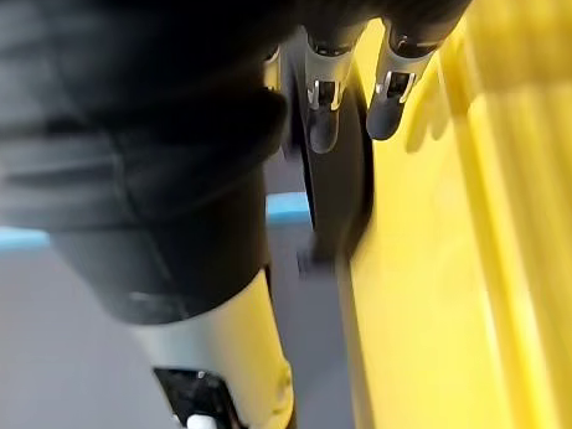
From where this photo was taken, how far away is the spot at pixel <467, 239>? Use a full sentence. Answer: The image puts the spot at pixel <467, 239> at a depth of 0.124 m.
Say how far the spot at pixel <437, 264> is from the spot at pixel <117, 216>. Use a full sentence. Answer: Taking depth into account, the spot at pixel <437, 264> and the spot at pixel <117, 216> are 0.122 m apart.
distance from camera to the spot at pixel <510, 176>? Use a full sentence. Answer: Measured from the camera, the spot at pixel <510, 176> is 0.161 m away.
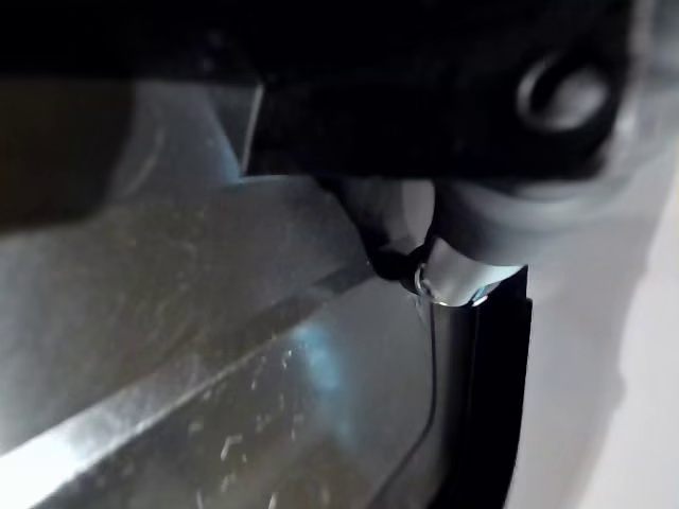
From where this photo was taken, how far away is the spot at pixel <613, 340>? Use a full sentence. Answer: The image puts the spot at pixel <613, 340> at a depth of 0.488 m.
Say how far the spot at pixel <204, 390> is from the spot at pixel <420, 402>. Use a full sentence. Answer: Taking depth into account, the spot at pixel <204, 390> and the spot at pixel <420, 402> are 0.107 m apart.
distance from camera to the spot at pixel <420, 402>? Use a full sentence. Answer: Measured from the camera, the spot at pixel <420, 402> is 0.156 m away.
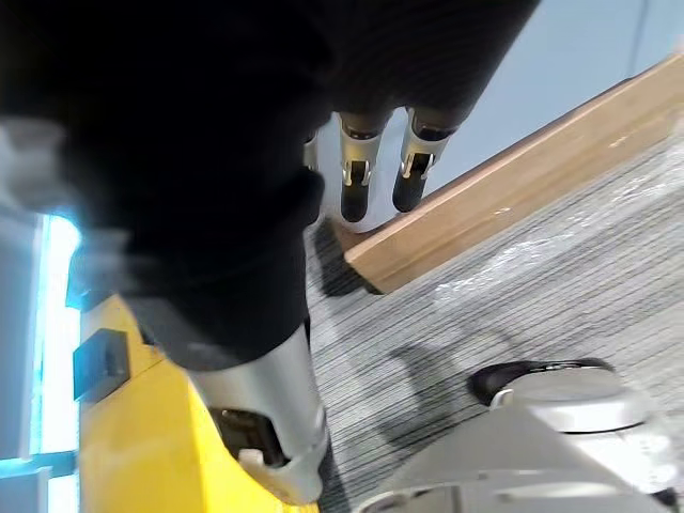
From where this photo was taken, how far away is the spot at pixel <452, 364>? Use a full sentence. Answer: The image puts the spot at pixel <452, 364> at a depth of 0.530 m.
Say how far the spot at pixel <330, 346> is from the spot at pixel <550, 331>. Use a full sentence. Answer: Taking depth into account, the spot at pixel <330, 346> and the spot at pixel <550, 331> are 0.368 m apart.
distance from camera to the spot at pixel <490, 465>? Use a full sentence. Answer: Measured from the camera, the spot at pixel <490, 465> is 0.157 m away.
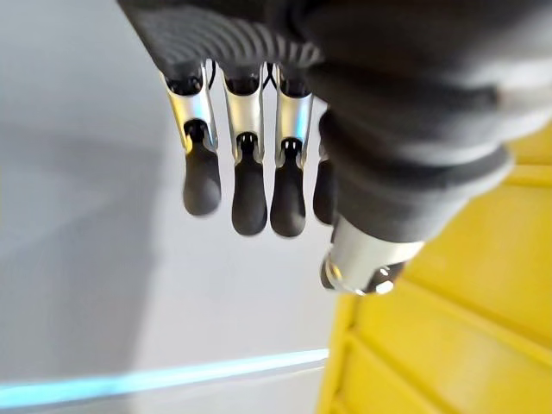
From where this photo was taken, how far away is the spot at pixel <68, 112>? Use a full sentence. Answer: The image puts the spot at pixel <68, 112> at a depth of 0.500 m.
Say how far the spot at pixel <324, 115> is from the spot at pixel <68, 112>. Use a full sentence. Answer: Taking depth into account, the spot at pixel <324, 115> and the spot at pixel <68, 112> are 0.620 m apart.
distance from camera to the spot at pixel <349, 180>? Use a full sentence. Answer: Measured from the camera, the spot at pixel <349, 180> is 0.078 m away.
